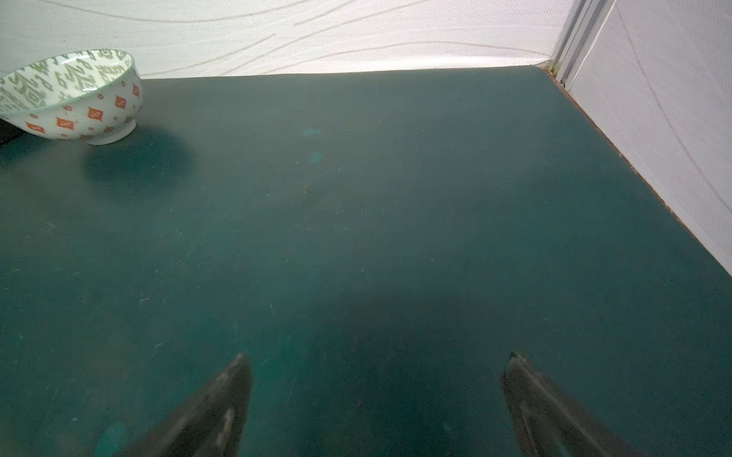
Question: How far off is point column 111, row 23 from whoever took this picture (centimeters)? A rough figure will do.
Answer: 35 centimeters

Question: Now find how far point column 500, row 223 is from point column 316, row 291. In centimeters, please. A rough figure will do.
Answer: 16 centimeters

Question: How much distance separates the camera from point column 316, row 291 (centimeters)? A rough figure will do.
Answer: 18 centimeters

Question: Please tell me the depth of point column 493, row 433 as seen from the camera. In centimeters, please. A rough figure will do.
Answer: 14 centimeters

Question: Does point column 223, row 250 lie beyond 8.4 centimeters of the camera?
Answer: Yes

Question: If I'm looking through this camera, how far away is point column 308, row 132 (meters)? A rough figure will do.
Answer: 0.30 meters

